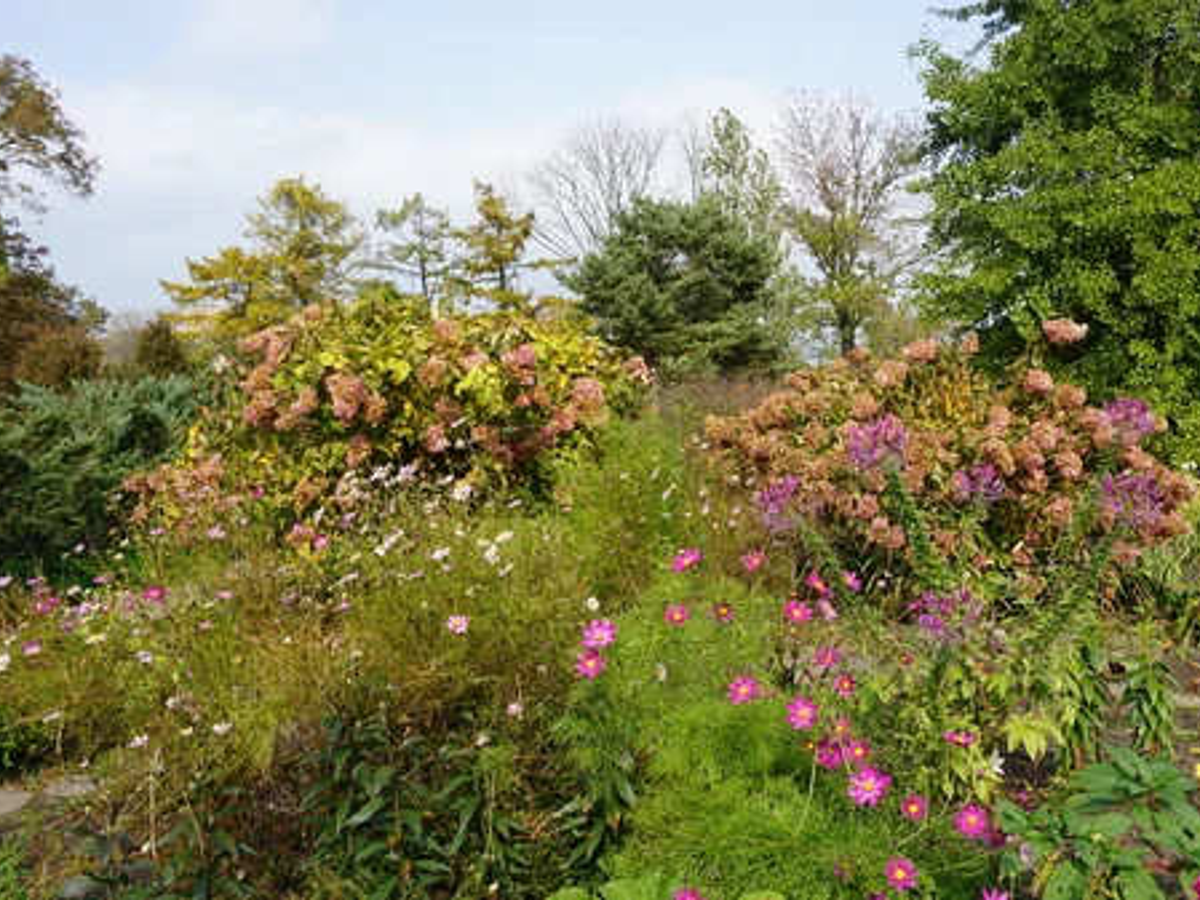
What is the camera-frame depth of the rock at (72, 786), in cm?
274.2
